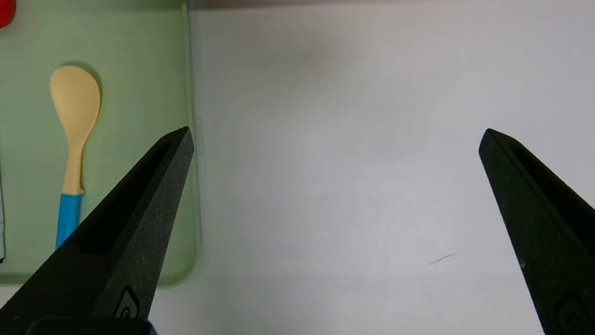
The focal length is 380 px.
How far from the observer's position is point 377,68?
29.0 centimetres

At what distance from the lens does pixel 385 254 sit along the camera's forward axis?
311 millimetres

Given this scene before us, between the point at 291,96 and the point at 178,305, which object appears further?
the point at 178,305

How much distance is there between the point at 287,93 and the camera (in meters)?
0.298

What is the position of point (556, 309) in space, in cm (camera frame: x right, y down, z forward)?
(5.5, 3.0, 7.9)

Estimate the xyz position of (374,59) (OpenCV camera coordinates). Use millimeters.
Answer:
(60, -84, 289)

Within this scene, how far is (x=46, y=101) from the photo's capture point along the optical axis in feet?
1.021

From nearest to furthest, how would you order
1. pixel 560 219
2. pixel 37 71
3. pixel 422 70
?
1. pixel 560 219
2. pixel 422 70
3. pixel 37 71

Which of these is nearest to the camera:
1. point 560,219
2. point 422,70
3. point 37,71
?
point 560,219

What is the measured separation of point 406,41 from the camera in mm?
286

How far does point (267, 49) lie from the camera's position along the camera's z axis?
0.965 ft

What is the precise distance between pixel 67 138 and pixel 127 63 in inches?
3.15

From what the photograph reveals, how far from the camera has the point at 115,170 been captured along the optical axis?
0.316 m

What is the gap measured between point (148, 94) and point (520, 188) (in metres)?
0.283

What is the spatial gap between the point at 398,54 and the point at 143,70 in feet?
0.668

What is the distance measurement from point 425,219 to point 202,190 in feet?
0.605

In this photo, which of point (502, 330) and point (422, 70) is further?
point (502, 330)

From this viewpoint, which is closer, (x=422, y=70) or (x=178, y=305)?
(x=422, y=70)

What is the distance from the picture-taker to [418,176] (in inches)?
11.79

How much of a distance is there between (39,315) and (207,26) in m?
0.272

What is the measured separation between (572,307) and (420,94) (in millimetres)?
236

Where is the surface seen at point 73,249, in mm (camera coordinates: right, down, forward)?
(-44, 16, 74)

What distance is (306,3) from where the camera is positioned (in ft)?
0.942
